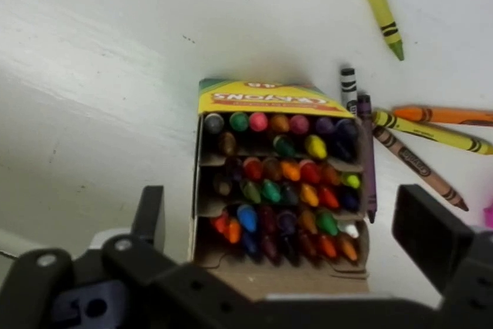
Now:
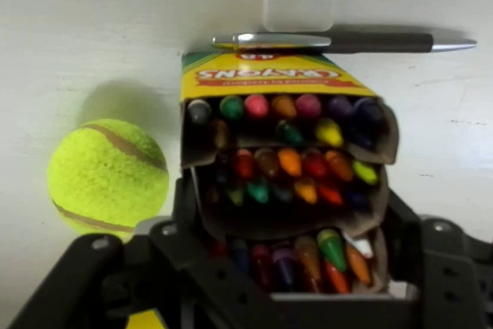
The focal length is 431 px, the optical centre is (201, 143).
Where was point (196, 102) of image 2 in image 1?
moved
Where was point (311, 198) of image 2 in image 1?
moved
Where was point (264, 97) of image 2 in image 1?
moved
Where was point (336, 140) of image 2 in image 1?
moved
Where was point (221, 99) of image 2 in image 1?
moved
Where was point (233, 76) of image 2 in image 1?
moved
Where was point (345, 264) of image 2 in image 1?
moved
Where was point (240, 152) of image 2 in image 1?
moved
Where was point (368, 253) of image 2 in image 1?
moved
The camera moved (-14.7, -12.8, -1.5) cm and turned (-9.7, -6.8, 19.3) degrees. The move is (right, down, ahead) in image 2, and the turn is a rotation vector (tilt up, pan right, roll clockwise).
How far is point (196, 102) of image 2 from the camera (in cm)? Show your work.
Match in image 1: it moved, so can't triangulate
Estimated depth ≈ 15.2 cm
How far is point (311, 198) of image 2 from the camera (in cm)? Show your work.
Match in image 1: it moved, so can't triangulate
Estimated depth ≈ 14.5 cm
